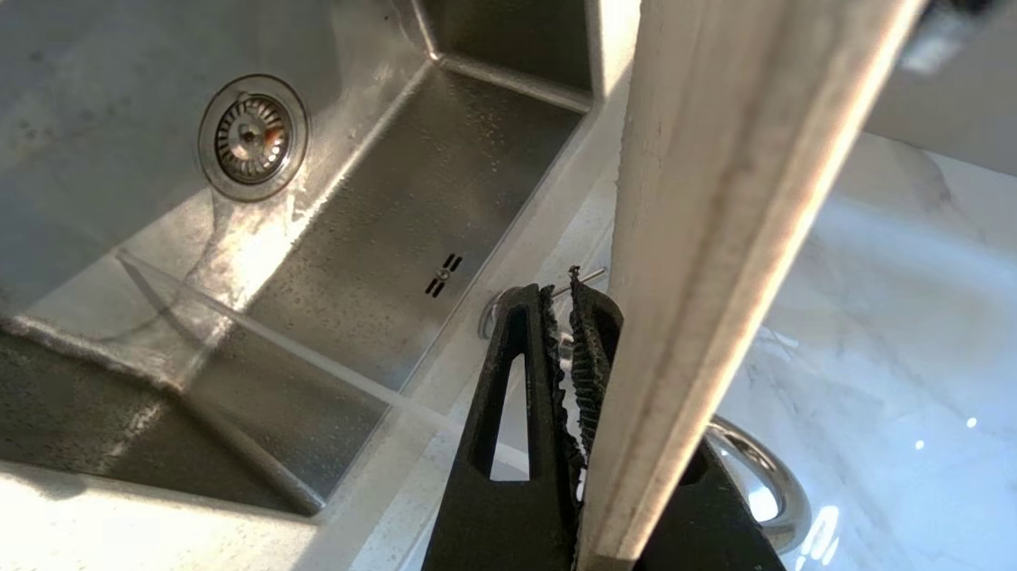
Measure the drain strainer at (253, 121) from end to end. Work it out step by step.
True span ≈ 11.1 cm
Opposite edges: (253, 75), (253, 200)
Span in pixels = 200 - 75 = 125 px
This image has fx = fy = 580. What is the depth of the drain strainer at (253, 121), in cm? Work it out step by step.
Depth = focal length × true span / span in pixels = 580 × 11.1 / 125 = 51.5 cm
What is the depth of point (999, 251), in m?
0.584
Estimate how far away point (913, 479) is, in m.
0.519
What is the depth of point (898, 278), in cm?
59.4
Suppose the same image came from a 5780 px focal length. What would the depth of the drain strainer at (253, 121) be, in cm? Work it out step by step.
Depth = focal length × true span / span in pixels = 5780 × 11.1 / 125 = 513.3 cm
